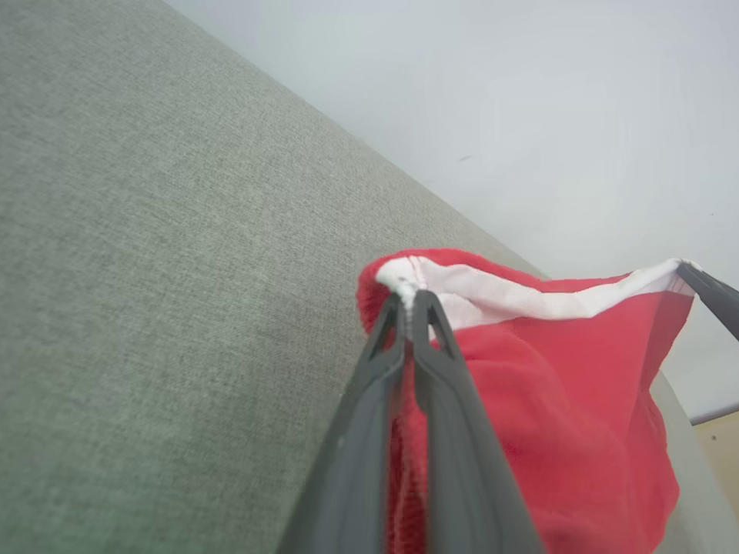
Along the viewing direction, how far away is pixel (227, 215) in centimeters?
~16 cm
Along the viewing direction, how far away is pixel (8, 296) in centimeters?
~10 cm
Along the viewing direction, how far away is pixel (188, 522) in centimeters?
~10 cm
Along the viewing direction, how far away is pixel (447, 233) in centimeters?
~31 cm
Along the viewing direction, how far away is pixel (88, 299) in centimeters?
~11 cm
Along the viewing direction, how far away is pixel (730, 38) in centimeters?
~36 cm
